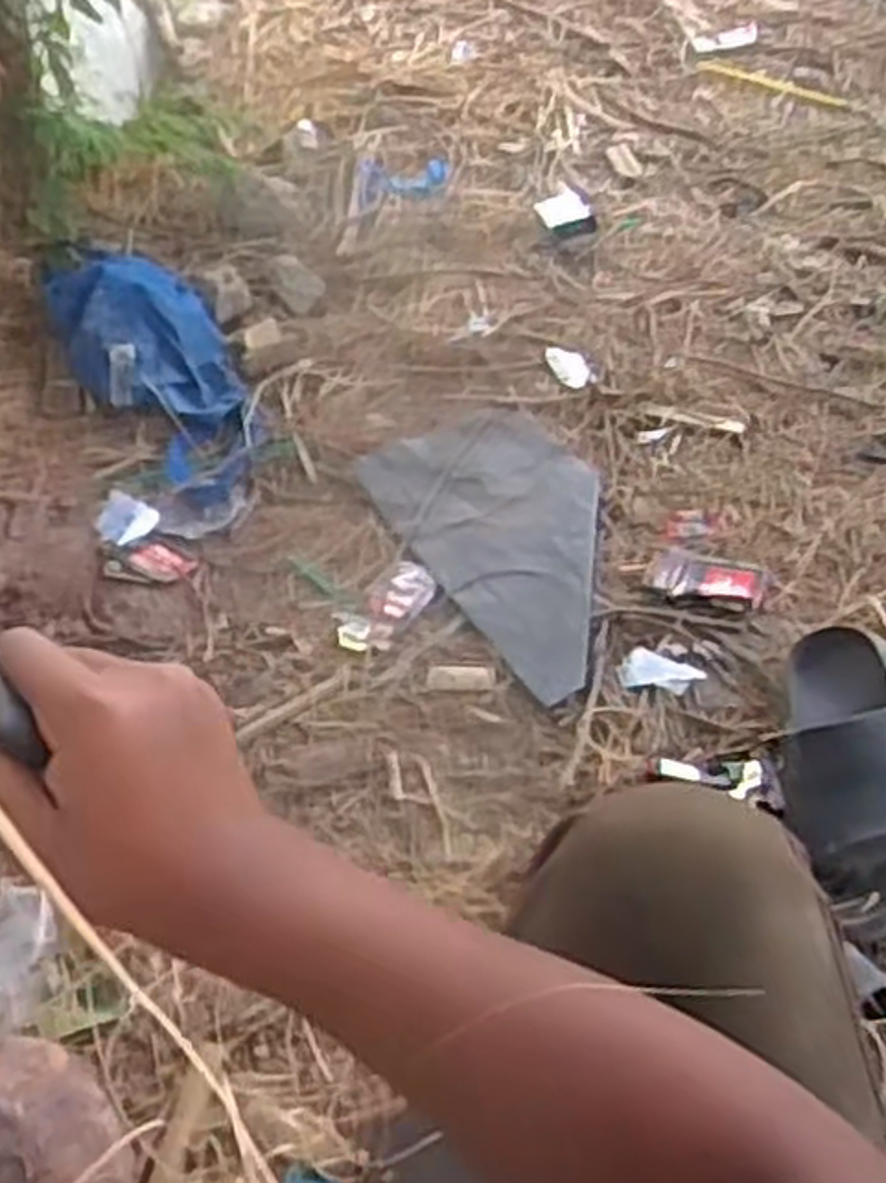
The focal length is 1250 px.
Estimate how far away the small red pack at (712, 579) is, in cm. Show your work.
Edges: (647, 568), (766, 592)
Physical span ≈ 11.6 cm
Span in pixels = sqrt((766 - 647)^2 + (592 - 568)^2) = 121 px
Depth = focal length * physical span / span in pixels = 1250 * 11.6 / 121 = 119.8 cm
